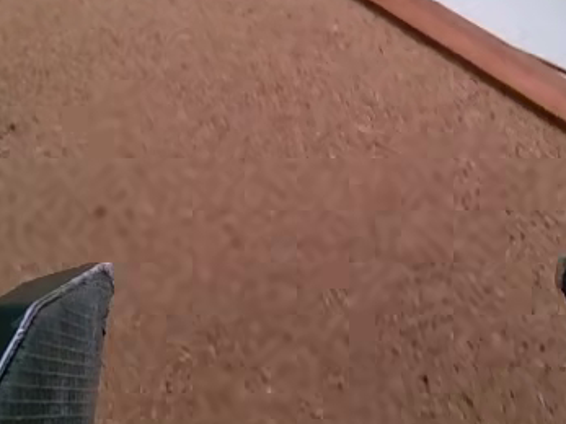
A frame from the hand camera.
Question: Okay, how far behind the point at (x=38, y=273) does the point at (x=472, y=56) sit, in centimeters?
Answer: 3.1 centimetres

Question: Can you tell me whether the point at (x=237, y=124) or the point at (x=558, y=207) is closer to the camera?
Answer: The point at (x=558, y=207)

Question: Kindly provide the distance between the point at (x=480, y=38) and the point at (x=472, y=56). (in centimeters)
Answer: 1.1 centimetres

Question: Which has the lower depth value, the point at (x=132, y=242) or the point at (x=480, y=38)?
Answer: The point at (x=132, y=242)

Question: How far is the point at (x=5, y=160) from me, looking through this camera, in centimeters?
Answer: 24.0 centimetres

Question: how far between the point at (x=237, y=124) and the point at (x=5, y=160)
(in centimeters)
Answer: 8.7 centimetres

